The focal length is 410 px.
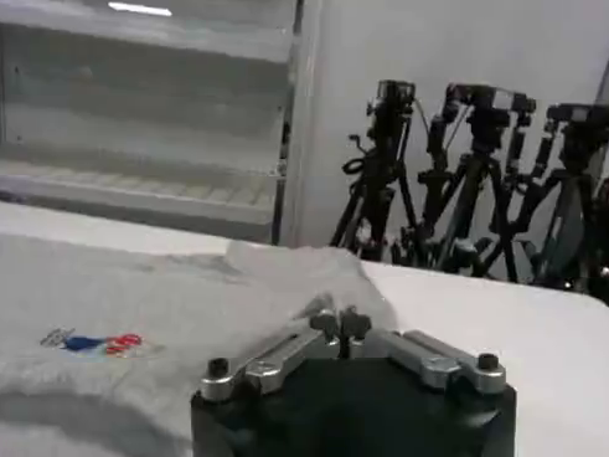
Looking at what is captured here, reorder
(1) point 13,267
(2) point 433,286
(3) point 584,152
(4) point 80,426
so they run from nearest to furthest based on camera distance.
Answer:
(4) point 80,426, (1) point 13,267, (2) point 433,286, (3) point 584,152

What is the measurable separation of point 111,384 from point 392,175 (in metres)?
0.790

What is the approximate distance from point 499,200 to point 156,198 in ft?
3.017

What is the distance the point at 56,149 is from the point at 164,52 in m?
0.441

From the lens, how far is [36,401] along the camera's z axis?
26.5cm

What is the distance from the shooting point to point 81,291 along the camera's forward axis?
41.7 cm

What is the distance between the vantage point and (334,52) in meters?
1.396

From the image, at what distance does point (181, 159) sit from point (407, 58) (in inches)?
32.95

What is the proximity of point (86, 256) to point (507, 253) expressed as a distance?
1.090 m

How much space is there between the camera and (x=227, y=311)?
40.8 centimetres

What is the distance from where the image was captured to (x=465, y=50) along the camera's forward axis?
1.409m

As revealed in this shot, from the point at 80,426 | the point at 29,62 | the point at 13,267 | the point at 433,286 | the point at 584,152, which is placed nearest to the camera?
the point at 80,426

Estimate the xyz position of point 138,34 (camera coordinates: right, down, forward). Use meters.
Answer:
(-0.358, -0.419, 0.914)

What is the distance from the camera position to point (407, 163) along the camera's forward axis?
1460 mm

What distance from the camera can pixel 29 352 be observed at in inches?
12.43

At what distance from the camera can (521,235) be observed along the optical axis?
1.323 m

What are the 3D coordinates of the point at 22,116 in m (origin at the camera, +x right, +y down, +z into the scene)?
(-0.868, -0.346, 1.322)

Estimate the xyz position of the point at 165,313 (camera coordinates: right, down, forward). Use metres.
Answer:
(-0.130, 0.080, 0.393)

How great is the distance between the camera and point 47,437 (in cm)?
25.1

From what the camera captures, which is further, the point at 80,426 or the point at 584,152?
the point at 584,152

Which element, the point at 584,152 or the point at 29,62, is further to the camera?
the point at 29,62

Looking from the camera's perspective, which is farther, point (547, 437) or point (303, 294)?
point (303, 294)

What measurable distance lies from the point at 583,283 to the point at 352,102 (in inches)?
35.71
